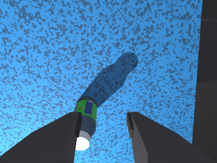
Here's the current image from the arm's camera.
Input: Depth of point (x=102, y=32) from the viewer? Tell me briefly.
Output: Roughly 25.0 centimeters from the viewpoint.
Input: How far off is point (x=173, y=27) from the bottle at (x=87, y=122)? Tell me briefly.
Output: Approximately 22.3 centimeters.
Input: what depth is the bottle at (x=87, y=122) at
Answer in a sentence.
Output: I'd estimate 24.2 centimeters.
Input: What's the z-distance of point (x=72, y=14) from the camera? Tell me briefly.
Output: About 23.5 centimeters.
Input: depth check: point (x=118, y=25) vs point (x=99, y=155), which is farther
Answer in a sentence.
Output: I think point (x=99, y=155).
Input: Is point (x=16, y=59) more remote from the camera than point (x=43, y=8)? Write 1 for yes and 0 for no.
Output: 1
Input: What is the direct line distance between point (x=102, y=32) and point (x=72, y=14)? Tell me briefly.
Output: Close to 5.7 centimeters.
